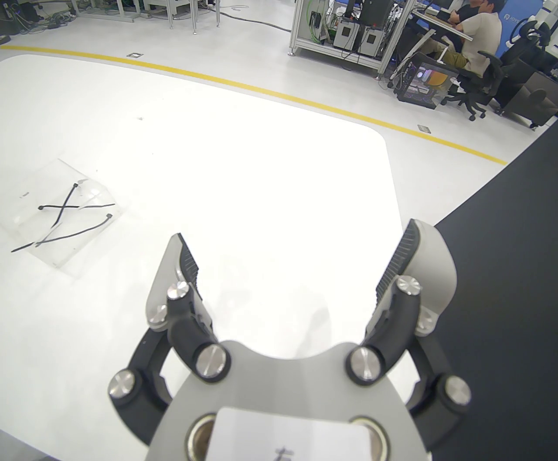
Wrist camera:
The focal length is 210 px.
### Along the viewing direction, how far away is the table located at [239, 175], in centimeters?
32.0 centimetres

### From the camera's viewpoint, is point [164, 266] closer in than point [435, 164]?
Yes

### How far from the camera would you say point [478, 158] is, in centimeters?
197.5 centimetres

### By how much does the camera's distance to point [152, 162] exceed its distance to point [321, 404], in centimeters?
25.8 centimetres

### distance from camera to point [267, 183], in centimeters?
31.9 centimetres

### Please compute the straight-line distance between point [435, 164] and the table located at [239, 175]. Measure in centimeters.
205.4 centimetres

